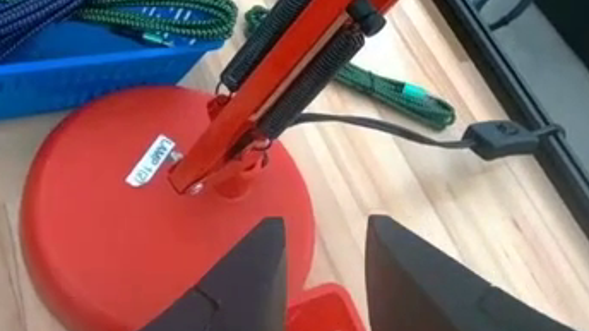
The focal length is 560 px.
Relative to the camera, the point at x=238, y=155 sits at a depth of 22.8 cm.
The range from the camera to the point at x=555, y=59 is 231.8 cm.
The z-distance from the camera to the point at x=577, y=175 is 44.7 cm.
